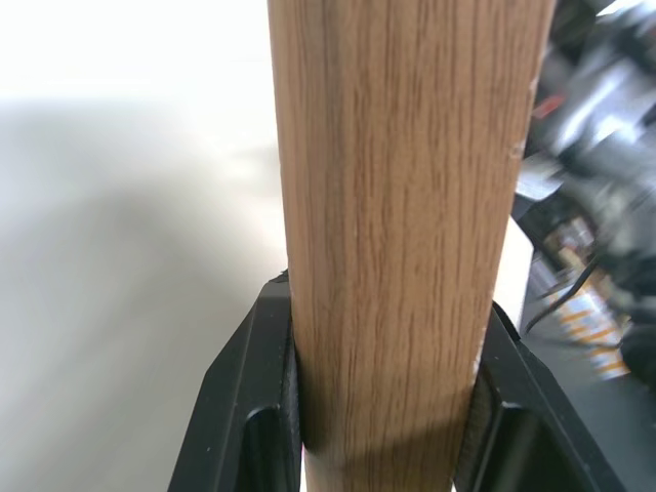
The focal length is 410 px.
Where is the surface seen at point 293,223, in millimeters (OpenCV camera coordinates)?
(-5, -3, 56)

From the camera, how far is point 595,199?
0.911ft

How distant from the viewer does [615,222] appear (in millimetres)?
275

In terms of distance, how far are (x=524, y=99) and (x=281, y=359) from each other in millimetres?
48

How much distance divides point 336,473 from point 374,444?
0.010 meters

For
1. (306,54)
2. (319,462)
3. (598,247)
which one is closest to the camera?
(306,54)

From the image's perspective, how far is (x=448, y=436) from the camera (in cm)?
6.4

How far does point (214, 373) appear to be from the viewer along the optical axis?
0.197 ft

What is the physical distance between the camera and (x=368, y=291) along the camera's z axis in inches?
2.11

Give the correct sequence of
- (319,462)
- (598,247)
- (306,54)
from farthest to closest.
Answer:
(598,247)
(319,462)
(306,54)

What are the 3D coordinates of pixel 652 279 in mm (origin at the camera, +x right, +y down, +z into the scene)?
(231, 23, 284)

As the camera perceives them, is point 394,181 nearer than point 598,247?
Yes

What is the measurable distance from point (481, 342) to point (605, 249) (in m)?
0.297

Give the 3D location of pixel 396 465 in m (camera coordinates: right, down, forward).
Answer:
(0.011, 0.036, 0.066)

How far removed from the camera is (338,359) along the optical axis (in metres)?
0.057

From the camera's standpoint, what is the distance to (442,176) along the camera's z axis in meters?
0.050

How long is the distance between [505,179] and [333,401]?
0.130 ft

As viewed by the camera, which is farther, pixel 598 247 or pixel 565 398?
pixel 598 247

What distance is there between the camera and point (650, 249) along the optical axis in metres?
0.275

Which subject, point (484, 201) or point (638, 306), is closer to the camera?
point (484, 201)

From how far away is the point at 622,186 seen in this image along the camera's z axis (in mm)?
262

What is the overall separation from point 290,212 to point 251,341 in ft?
0.073
